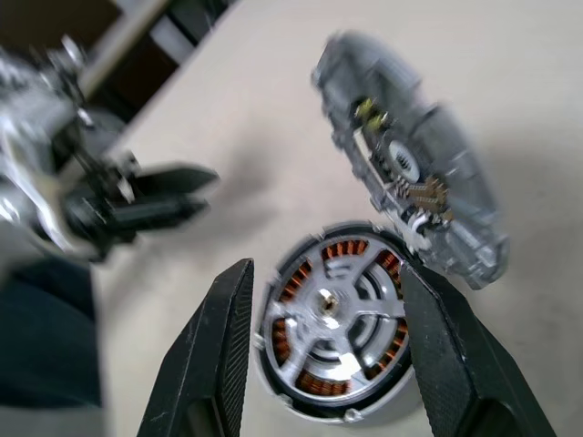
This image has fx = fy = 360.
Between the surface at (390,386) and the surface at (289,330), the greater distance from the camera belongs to the surface at (289,330).
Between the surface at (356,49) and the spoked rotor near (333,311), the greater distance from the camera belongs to the spoked rotor near (333,311).
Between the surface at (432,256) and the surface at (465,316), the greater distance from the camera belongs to the surface at (432,256).
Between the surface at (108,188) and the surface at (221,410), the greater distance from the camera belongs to the surface at (108,188).
